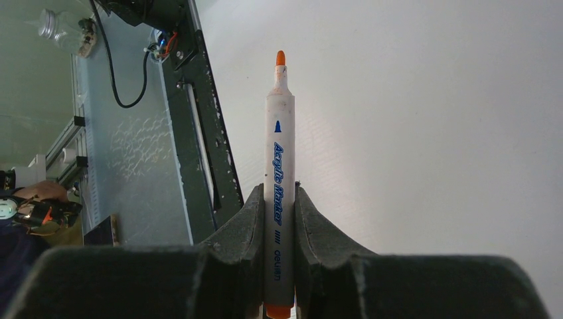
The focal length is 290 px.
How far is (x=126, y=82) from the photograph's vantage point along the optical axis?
65.7 cm

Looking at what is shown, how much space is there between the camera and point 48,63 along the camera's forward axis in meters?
1.26

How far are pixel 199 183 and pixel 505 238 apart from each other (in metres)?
0.39

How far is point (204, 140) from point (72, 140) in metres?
0.59

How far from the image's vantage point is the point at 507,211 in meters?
0.23

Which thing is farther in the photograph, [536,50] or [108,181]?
[108,181]

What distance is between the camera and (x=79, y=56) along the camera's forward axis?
2.650ft

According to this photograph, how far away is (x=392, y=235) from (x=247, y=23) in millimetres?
357

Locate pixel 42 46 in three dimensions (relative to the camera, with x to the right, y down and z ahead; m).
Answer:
(-0.994, -0.465, 1.168)

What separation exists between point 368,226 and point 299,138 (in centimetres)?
13.3

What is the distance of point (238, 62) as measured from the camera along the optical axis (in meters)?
0.44

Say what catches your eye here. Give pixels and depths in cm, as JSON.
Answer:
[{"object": "white-barrelled pen", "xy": [279, 146], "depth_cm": 11.7}]

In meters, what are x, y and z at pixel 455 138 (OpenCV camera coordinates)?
(0.155, -0.019, 0.256)

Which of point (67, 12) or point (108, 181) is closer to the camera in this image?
point (108, 181)

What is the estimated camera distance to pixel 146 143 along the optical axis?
57.4cm

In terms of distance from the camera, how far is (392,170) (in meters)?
0.29

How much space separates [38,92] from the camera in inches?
54.06
